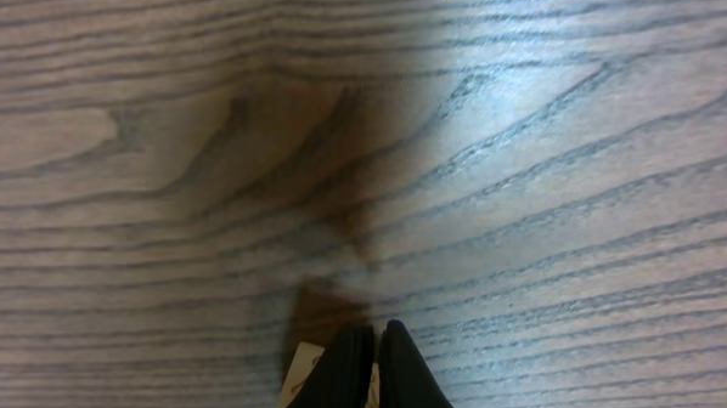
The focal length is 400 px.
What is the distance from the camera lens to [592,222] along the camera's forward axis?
10.7cm

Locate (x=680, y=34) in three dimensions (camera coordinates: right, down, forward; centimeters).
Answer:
(7.6, -4.1, 9.4)

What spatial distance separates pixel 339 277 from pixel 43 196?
94 mm

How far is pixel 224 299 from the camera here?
0.12 metres

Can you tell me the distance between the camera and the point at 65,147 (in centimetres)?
11.4

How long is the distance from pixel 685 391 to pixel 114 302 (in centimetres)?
17.9

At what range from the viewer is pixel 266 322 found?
0.12 m

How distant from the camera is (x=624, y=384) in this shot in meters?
0.12

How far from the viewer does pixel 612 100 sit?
3.89 inches

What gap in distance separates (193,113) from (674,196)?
0.430ft

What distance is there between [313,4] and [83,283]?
0.11 metres

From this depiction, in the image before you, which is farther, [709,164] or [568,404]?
[568,404]

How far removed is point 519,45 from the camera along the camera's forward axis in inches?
3.83

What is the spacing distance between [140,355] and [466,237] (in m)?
0.11

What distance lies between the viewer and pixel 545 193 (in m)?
0.11

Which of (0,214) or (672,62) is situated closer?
(672,62)

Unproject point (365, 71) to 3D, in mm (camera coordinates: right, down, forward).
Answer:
(0, -34, 102)

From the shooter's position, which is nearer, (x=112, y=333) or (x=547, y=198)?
(x=547, y=198)

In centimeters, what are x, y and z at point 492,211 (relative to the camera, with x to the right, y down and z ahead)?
(3.6, 0.2, 10.9)

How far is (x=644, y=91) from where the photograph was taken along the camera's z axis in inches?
3.85

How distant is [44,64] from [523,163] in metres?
0.13
